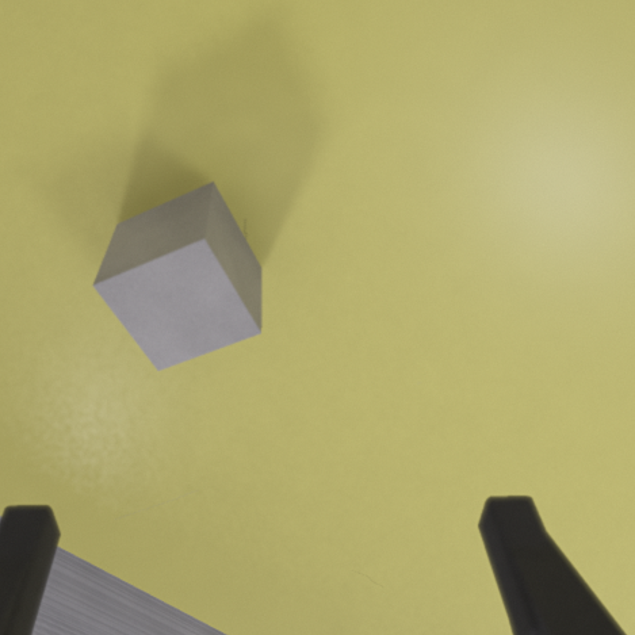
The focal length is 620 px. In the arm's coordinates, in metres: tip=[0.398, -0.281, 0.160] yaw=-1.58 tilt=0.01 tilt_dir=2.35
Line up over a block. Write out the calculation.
Block: pixel (183, 278)
Where the gripper would land: (267, 196)
Gap right in the image: about -0.025 m
Gap up in the image: about -0.007 m
Image right, in the arm's axes = (cos(yaw), sin(yaw)) = (cos(-1.58), sin(-1.58)) = (-0.009, -1.000)
Image up, in the arm's axes = (-sin(yaw), cos(yaw)) = (1.000, -0.009)
Move = gap right * image right + gap up * image up = -0.025 * (-0.009, -1.000) + (-0.007) * (1.000, -0.009) = (-0.007, 0.025) m
New position = tip + move = (0.398, -0.281) + (-0.007, 0.025) = (0.391, -0.256) m
Distance to move = sqrt((-0.007)^2 + 0.025^2) = 0.026 m
Already lined up (within 0.02 m)? 0.026 >= 0.02, so no
